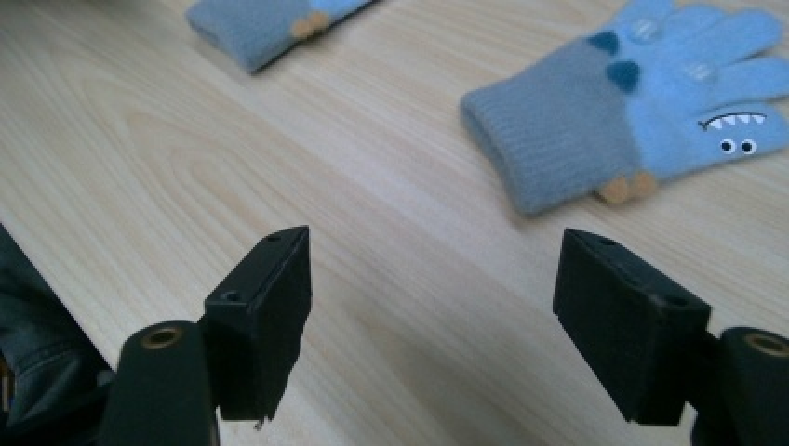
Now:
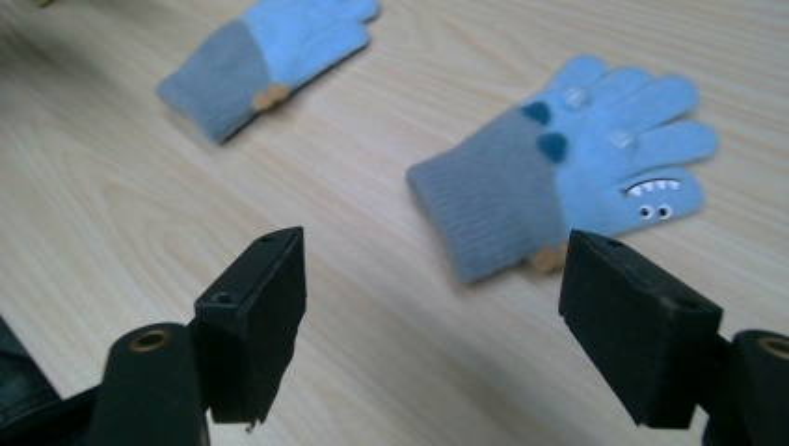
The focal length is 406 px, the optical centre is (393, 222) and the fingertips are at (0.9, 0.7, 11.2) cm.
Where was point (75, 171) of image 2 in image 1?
[96, 98]
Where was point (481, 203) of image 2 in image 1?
[546, 129]
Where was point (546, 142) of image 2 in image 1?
[617, 69]
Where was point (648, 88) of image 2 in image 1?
[725, 22]
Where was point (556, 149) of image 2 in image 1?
[629, 76]
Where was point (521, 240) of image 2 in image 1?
[592, 168]
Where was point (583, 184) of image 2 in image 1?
[657, 116]
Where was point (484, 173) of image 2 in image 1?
[549, 101]
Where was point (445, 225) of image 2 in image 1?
[509, 148]
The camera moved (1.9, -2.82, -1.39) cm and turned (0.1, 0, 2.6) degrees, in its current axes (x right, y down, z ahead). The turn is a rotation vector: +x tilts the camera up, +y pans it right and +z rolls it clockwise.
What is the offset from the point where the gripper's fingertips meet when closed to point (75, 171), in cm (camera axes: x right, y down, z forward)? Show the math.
In image 1: (96, 98)
Lens distortion: small
Corrected for the turn = (96, 98) rotated by (-0.1, 0, -2.6) degrees = (91, 112)
Shift in y = 112 − 171 = -59 px
Pixels from centre = 112 − 222 = -110 px
Depth = (focal length × move down − pixels from centre × move ahead) ÷ shift = (406 × (-2.82) − (-110) × (-1.39)) ÷ (-59) = (-1144.92 − 152.9) ÷ (-59) = -1297.82 ÷ (-59) = 22.0 cm
Right of the camera ≈ -17.5 cm
Down from the camera ≈ -2.8 cm
Offset = (right, down, depth) − fingertips = (-17.5, -2.8, 22.0) − (0.9, 0.7, 11.2) = (-18.4, -3.5, 10.8) cm
Would the fingertips close on that exact spot? no
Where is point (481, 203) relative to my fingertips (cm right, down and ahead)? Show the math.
In image 1: (546, 129)
Lens distortion: small
Corrected for the turn = (546, 129) rotated by (-0.1, 0, -2.6) degrees = (542, 123)
Shift in y = 123 − 203 = -80 px
Pixels from centre = 123 − 222 = -99 px
Depth = (focal length × move down − pixels from centre × move ahead) ÷ shift = (406 × (-2.82) − (-99) × (-1.39)) ÷ (-80) = (-1144.92 − 137.61) ÷ (-80) = -1282.53 ÷ (-80) = 16.0 cm
Right of the camera = (x − centre x) × depth ÷ focal length = (481 − 393) × 16.0 ÷ 406 = 3.5 cm
Down from the camera = (y − centre y) × depth ÷ focal length = (203 − 222) × 16.0 ÷ 406 = -0.7 cm
Offset = (right, down, depth) − fingertips = (3.5, -0.7, 16.0) − (0.9, 0.7, 11.2) = (2.6, -1.4, 4.8) cm
Would the fingertips close on that exact spot? no
